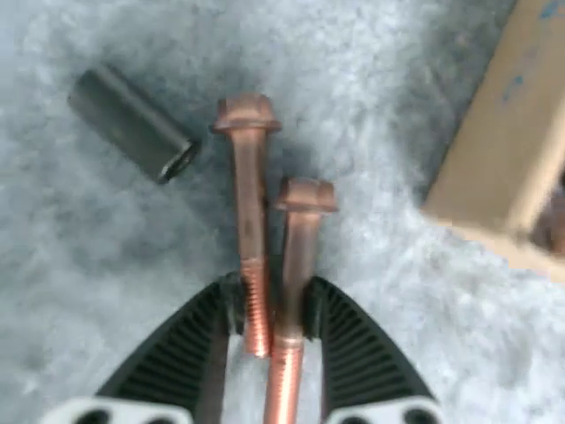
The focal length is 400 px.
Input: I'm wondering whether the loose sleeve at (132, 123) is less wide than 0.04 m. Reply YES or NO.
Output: YES
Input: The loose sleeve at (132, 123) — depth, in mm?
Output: 112 mm
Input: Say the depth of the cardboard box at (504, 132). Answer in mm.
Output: 97 mm
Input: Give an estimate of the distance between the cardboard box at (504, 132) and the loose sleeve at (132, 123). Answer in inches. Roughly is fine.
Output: 4 in
